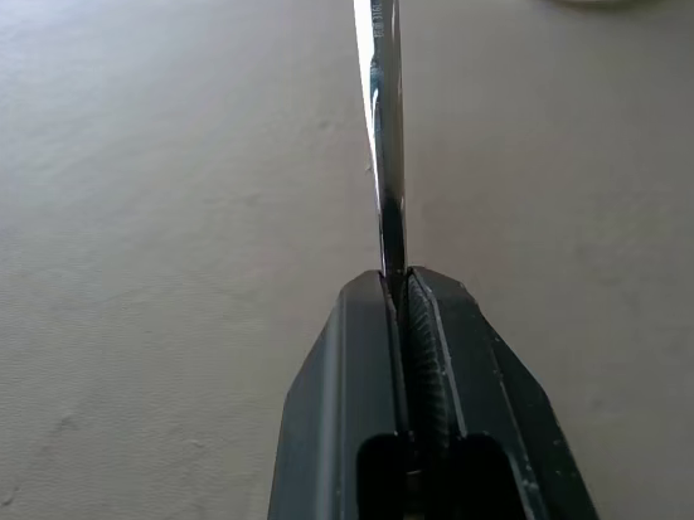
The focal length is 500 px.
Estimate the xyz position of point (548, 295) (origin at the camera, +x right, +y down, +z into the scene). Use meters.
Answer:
(0.047, 0.008, 0.117)

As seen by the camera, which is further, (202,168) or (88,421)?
(202,168)

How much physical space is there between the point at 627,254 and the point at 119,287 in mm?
128

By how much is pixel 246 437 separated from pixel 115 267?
61 mm

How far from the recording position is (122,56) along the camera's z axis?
20.1 cm

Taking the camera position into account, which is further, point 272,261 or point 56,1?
point 56,1

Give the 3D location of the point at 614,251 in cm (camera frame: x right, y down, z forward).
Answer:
(6.7, -0.2, 12.4)

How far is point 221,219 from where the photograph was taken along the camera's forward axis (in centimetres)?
13.9

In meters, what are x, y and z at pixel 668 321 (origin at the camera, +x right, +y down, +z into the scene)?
(0.072, 0.014, 0.111)

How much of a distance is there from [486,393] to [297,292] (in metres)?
0.065

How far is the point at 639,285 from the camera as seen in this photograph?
4.65 inches

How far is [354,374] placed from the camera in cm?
6.5

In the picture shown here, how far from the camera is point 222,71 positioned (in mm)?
190

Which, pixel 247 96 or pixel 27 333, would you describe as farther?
pixel 247 96

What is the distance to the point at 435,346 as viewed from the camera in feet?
0.230

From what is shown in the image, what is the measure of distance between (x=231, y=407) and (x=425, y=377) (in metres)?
0.050

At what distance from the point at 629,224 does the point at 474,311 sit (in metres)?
0.079

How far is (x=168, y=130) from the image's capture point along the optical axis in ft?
0.553

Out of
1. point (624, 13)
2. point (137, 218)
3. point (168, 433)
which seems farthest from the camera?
point (624, 13)

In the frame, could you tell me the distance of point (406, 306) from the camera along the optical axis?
0.288ft

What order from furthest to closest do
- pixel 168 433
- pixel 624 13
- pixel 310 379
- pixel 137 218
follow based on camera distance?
pixel 624 13, pixel 137 218, pixel 168 433, pixel 310 379

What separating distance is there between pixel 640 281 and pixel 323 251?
77mm

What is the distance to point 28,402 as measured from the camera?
10.7cm
